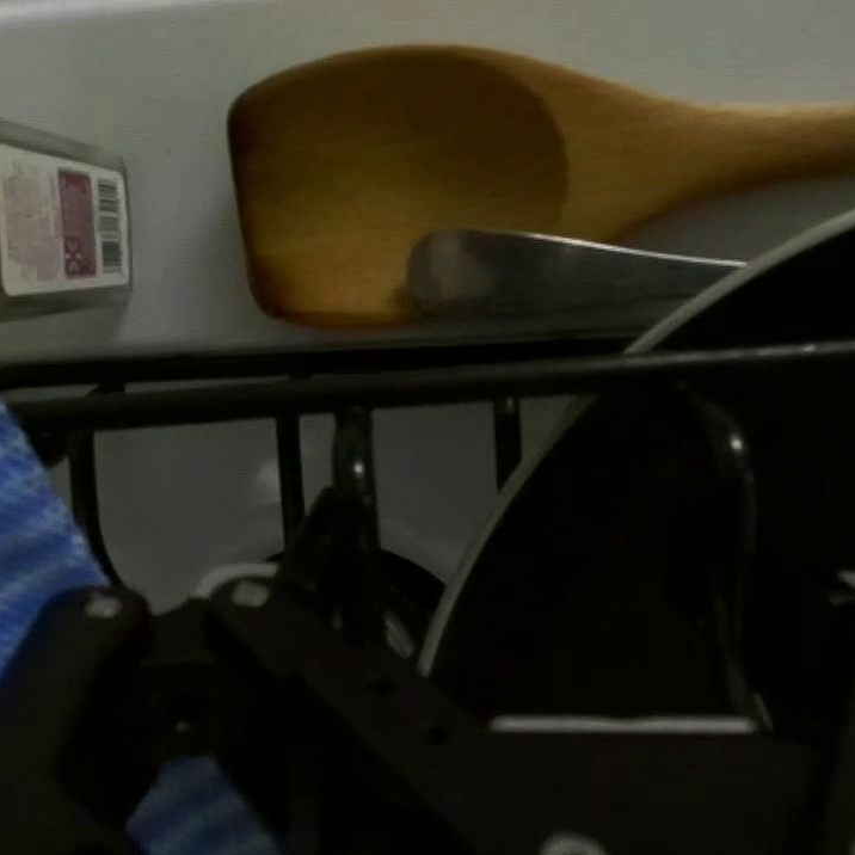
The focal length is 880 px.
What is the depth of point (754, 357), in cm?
15.3
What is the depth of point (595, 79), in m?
0.215
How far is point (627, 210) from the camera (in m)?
0.219
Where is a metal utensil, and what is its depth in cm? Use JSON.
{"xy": [483, 272], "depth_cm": 22.2}
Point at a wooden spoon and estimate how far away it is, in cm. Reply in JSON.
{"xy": [408, 141], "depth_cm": 22.4}
